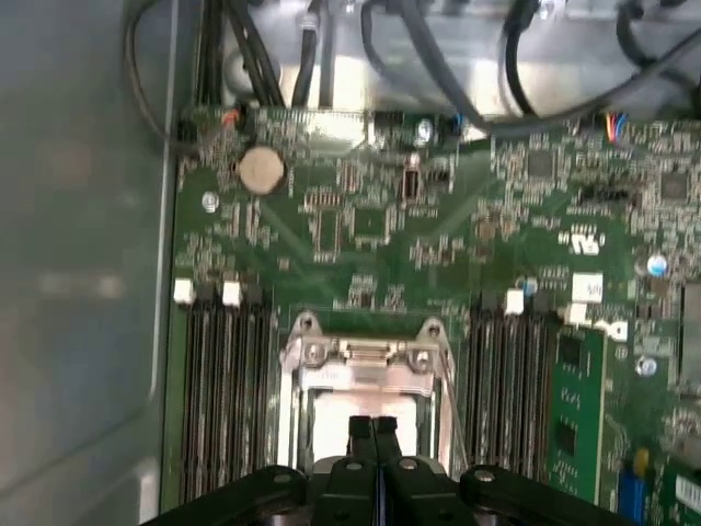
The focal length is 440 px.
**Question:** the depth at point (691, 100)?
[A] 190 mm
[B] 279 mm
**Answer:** [A] 190 mm

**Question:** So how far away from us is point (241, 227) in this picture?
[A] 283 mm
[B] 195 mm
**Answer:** [B] 195 mm

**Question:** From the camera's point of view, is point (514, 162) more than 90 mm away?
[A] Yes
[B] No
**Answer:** [A] Yes

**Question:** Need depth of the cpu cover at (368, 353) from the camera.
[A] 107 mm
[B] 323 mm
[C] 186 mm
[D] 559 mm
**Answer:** [C] 186 mm

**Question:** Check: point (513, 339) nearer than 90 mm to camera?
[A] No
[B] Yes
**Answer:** [A] No

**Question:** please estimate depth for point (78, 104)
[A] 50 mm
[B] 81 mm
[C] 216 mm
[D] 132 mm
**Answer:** [D] 132 mm

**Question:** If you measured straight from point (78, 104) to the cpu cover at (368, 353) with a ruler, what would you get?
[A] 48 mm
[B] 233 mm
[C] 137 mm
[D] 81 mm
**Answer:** [C] 137 mm

